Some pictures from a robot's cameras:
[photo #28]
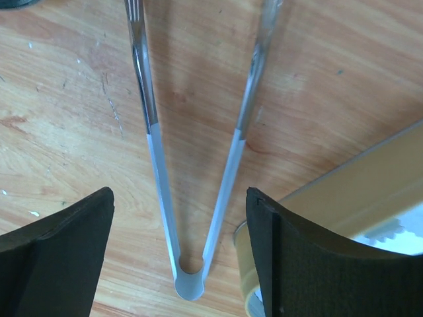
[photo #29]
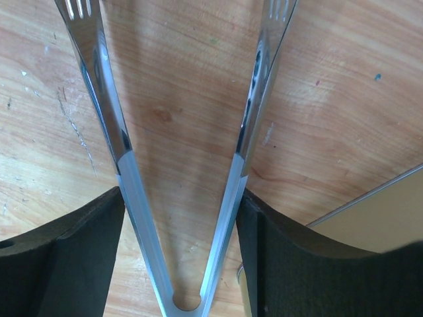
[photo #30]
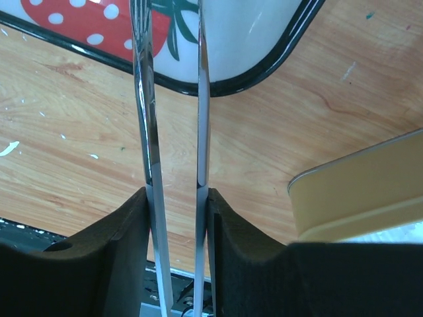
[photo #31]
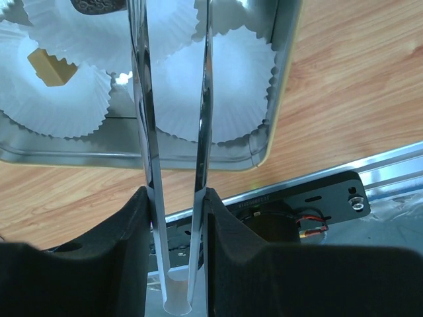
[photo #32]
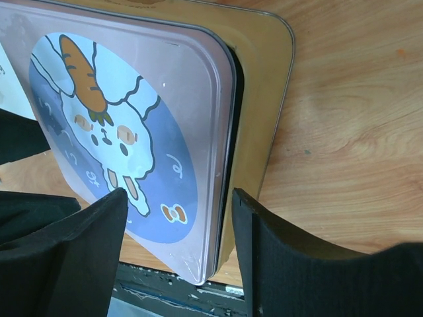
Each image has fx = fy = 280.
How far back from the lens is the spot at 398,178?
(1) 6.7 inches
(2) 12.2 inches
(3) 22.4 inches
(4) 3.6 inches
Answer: (1) 6.7 inches
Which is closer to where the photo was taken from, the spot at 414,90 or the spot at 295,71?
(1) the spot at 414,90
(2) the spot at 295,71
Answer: (1) the spot at 414,90
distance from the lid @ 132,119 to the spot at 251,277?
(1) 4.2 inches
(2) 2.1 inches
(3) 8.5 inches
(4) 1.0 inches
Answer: (1) 4.2 inches
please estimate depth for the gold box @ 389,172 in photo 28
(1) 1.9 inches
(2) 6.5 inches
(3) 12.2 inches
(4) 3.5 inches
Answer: (2) 6.5 inches
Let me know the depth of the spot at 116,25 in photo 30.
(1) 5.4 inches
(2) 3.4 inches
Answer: (1) 5.4 inches
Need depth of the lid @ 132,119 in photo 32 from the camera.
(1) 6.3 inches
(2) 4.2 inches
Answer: (1) 6.3 inches
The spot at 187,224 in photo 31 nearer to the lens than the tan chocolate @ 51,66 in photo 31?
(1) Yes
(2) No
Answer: (2) No
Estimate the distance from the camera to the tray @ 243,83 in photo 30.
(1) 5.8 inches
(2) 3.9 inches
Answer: (1) 5.8 inches
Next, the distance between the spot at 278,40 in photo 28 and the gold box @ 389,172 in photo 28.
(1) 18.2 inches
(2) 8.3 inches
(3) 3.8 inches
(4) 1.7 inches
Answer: (3) 3.8 inches
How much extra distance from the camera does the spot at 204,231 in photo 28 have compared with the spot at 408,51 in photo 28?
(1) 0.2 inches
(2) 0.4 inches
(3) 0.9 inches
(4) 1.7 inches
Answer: (4) 1.7 inches
